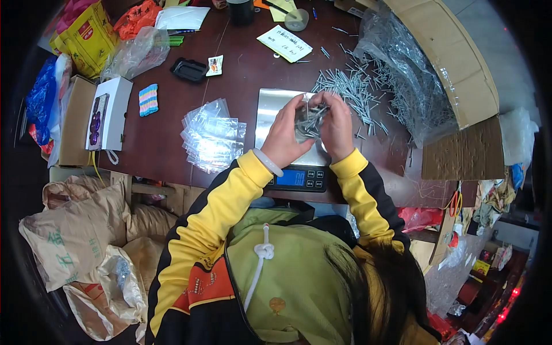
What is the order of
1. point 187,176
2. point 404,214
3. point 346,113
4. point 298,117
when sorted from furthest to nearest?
point 404,214 > point 187,176 > point 298,117 > point 346,113

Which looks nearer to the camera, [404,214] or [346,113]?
[346,113]

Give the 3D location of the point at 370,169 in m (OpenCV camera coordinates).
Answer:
(0.169, -0.003, 0.284)

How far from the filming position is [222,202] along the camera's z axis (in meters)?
0.278

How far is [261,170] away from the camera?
28.3 cm

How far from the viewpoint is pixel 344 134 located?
0.836ft

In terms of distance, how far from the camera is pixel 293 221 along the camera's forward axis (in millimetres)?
391

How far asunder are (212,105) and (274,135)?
0.206 meters

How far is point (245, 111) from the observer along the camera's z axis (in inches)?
15.37

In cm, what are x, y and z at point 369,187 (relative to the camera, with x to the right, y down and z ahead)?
(16.7, 2.9, 28.3)

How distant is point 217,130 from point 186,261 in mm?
286

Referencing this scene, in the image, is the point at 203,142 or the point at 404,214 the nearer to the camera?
the point at 203,142

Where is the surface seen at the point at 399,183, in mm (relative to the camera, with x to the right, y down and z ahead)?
(353, 34, 415)

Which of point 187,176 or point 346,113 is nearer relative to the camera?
point 346,113

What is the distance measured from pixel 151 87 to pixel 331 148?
49.4 centimetres

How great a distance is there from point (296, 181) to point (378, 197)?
0.177 m

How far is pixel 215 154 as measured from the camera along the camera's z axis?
38.6cm

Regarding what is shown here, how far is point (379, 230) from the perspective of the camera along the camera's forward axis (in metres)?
0.281

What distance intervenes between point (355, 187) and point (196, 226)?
282 mm

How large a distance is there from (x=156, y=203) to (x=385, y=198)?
3.431 feet

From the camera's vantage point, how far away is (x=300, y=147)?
11.74 inches

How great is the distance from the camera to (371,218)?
28.5cm

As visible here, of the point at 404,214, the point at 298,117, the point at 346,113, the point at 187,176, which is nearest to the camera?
the point at 346,113
